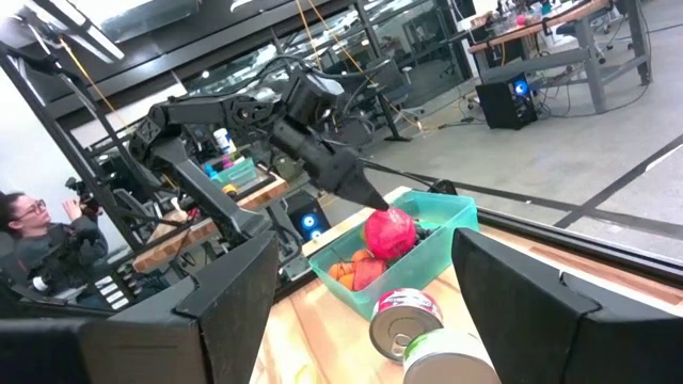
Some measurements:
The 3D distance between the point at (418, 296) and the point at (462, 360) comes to 10 cm.
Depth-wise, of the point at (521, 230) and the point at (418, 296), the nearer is the point at (418, 296).
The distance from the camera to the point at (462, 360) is 30 cm.
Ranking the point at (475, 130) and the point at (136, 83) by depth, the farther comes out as the point at (136, 83).
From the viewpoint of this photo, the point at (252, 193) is 164 cm away.
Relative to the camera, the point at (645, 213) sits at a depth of 163 cm.
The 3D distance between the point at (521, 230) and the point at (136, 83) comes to 513 cm.
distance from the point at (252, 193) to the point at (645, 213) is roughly 186 cm
